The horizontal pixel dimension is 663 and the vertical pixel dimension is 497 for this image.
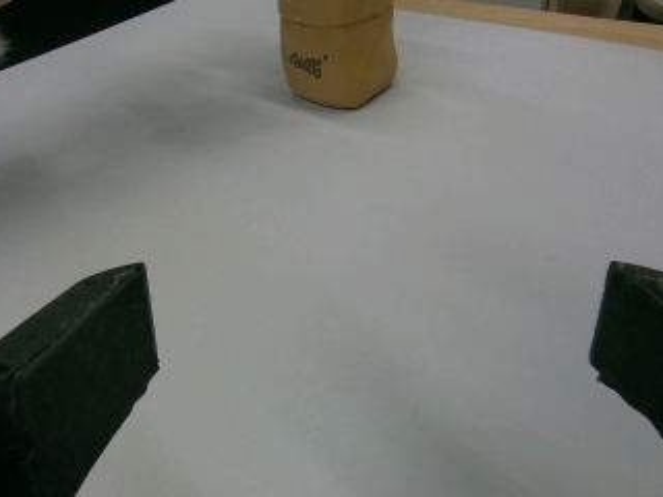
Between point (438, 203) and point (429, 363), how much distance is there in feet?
0.308

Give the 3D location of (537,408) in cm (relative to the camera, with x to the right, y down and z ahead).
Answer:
(7.1, 5.5, 15.4)

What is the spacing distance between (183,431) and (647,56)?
1.221ft

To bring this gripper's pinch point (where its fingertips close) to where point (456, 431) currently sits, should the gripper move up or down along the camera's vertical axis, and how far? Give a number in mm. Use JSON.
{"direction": "down", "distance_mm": 56}

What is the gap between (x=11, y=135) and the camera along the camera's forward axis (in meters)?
0.375

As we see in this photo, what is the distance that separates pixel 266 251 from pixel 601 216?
0.163 m

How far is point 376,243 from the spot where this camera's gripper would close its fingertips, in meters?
0.110

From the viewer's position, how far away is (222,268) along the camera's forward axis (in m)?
0.226

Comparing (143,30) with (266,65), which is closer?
(266,65)

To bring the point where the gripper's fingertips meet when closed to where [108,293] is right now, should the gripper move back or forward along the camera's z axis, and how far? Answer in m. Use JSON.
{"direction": "back", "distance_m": 0.039}

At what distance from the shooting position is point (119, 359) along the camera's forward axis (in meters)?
0.075

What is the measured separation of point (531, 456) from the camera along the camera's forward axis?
0.143 meters

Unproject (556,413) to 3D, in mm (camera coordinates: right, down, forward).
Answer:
(76, 56, 151)

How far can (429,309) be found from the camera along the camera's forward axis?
18.9cm

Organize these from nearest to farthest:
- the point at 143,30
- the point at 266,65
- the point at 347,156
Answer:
the point at 347,156 < the point at 266,65 < the point at 143,30

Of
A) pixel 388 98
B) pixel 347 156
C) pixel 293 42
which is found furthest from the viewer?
pixel 388 98

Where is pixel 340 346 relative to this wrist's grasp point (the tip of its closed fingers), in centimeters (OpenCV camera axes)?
(-0.5, 3.4, 7.1)

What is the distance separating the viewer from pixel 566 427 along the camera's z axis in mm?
148

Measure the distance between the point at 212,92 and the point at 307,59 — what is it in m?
0.114

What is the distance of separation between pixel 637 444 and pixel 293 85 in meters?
0.292

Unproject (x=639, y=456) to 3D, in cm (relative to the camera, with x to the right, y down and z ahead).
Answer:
(9.5, 6.4, 13.8)

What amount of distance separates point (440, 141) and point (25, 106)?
0.384 m

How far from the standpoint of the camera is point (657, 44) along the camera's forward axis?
0.350 metres

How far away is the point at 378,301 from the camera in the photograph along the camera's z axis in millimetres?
197

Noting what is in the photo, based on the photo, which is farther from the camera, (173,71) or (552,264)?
(173,71)

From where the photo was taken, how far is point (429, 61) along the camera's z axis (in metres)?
0.358

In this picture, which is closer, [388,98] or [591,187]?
[591,187]
